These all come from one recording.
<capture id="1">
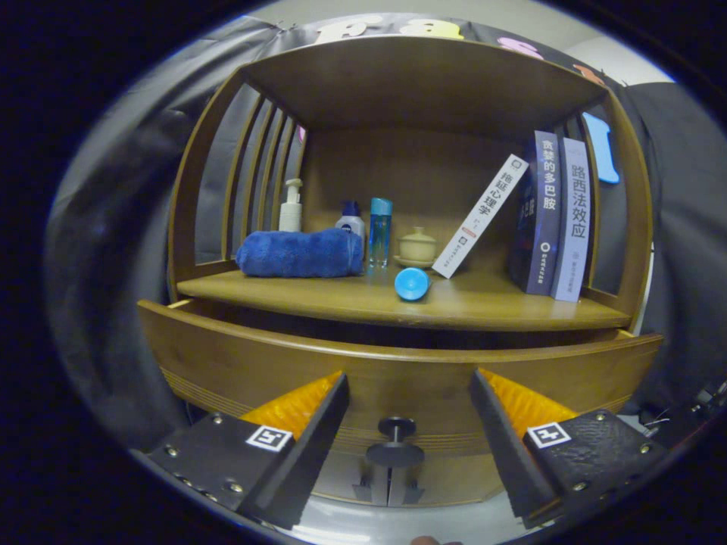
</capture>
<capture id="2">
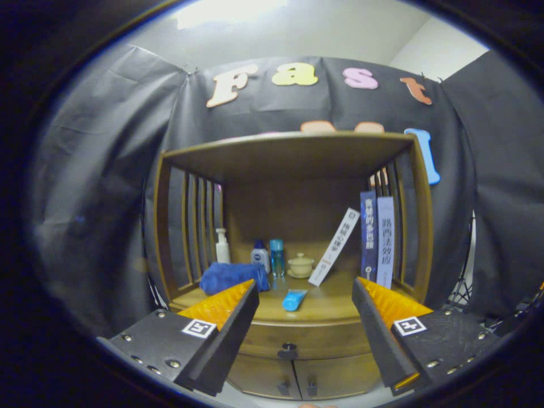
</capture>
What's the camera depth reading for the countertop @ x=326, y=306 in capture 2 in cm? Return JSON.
{"estimate_cm": 31.3}
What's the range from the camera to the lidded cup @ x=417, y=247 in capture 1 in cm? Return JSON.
{"estimate_cm": 41.1}
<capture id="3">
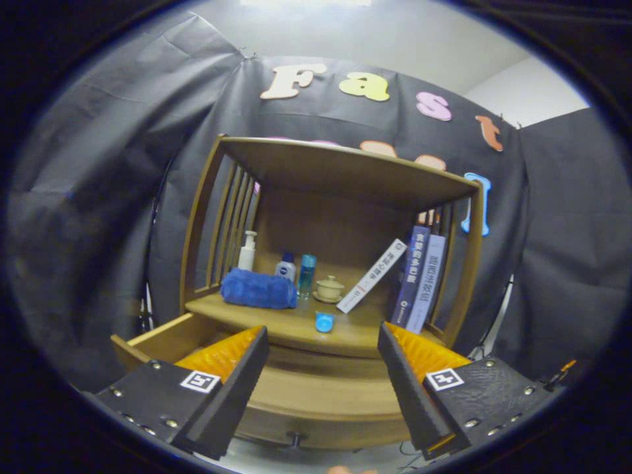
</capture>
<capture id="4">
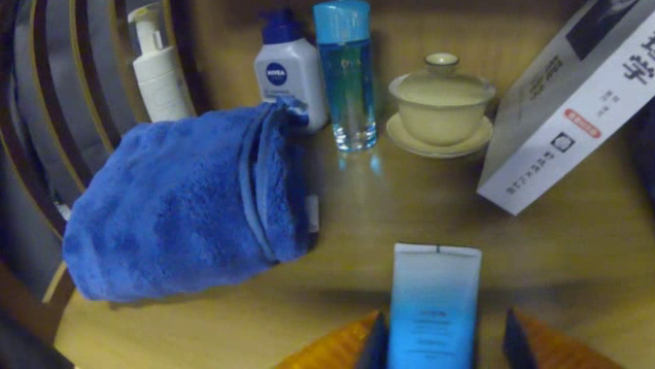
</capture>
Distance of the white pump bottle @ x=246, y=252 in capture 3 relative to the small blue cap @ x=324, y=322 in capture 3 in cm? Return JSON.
{"estimate_cm": 33.6}
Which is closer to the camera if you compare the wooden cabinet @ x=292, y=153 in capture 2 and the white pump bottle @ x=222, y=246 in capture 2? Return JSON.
{"estimate": "wooden cabinet"}
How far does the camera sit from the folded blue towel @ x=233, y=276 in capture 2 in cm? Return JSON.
{"estimate_cm": 40.3}
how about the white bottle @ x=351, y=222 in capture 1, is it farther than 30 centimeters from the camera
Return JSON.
{"estimate": true}
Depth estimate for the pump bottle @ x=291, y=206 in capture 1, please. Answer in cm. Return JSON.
{"estimate_cm": 45.4}
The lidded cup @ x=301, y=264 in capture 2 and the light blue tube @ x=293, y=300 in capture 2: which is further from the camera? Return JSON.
{"estimate": "lidded cup"}
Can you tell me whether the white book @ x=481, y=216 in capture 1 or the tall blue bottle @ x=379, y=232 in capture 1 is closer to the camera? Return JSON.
{"estimate": "white book"}
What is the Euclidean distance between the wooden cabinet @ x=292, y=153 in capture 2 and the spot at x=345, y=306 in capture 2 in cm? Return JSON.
{"estimate_cm": 39.1}
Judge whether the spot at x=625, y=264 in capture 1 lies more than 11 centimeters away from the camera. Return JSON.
{"estimate": true}
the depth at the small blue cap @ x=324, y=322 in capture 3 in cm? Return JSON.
{"estimate_cm": 35.9}
